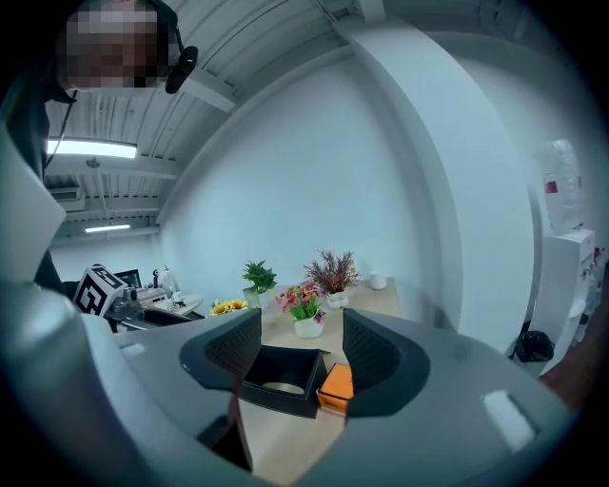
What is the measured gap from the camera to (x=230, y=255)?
1.51m

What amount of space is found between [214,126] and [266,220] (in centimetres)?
149.2

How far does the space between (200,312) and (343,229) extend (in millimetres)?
2828

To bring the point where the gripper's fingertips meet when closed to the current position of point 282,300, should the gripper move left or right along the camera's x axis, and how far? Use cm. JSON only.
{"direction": "left", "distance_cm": 6.6}

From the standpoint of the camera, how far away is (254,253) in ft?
4.36

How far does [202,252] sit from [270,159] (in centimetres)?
162.1

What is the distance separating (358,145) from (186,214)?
2625mm

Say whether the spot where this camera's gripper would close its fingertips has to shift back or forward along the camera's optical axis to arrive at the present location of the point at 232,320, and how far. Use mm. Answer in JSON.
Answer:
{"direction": "back", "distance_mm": 41}

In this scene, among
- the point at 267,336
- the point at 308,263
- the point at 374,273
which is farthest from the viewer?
the point at 308,263

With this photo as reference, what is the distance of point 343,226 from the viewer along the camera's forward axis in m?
0.95

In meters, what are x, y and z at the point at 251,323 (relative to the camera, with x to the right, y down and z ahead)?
(-0.031, 0.052, 0.078)

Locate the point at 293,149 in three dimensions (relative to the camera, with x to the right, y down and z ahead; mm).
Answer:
(-73, -747, 1060)

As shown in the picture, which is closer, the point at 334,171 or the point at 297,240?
the point at 334,171

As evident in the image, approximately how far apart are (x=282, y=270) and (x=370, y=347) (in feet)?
3.84

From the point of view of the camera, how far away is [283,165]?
3.653 feet

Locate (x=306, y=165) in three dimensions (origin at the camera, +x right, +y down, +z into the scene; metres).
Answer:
(0.035, -0.582, 1.025)

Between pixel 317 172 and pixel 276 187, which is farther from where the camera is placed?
pixel 276 187

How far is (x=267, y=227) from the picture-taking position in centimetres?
123.0

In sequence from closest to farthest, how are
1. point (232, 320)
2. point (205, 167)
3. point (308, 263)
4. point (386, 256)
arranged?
point (232, 320), point (386, 256), point (308, 263), point (205, 167)

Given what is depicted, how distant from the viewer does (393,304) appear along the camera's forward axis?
1.672ft

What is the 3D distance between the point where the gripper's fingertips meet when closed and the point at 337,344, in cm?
41.8

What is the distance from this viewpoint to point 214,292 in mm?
1759

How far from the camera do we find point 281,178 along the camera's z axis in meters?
1.13

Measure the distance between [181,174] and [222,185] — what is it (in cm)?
130.6

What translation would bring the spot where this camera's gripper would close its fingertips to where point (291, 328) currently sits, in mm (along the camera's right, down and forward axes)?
(-38, 322, 441)

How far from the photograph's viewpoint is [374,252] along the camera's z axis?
87.4 centimetres

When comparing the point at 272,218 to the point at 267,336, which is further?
the point at 272,218
